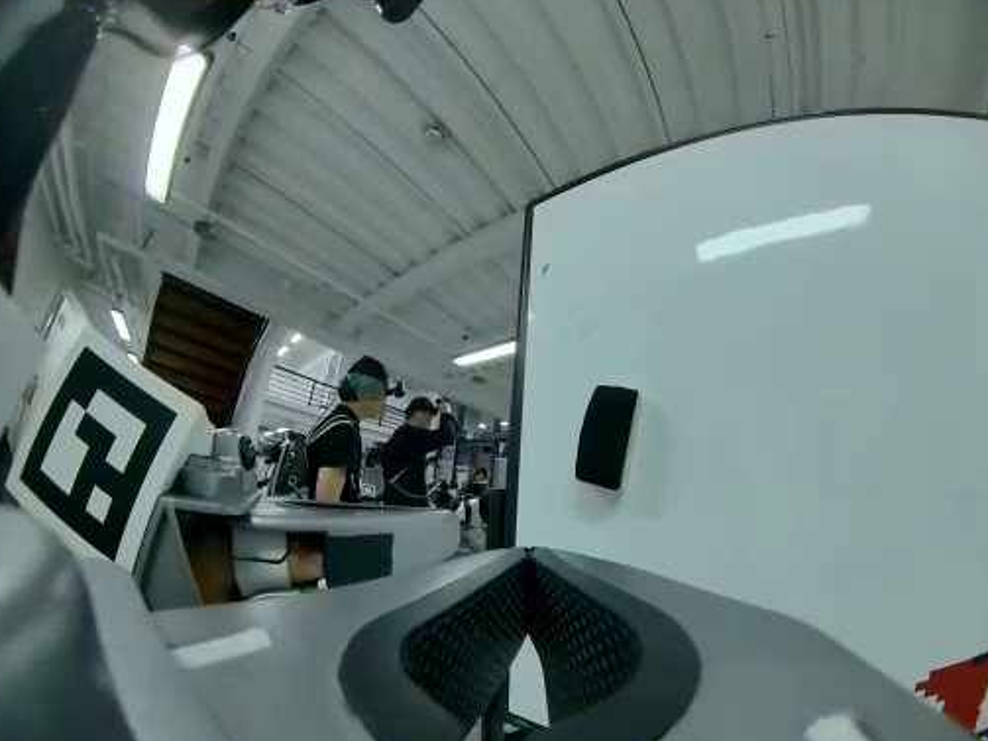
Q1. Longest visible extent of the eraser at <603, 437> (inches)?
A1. That's around 4.3 in.

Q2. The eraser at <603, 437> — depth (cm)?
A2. Roughly 31.0 cm.

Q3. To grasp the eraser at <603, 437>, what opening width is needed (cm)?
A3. About 5.2 cm.

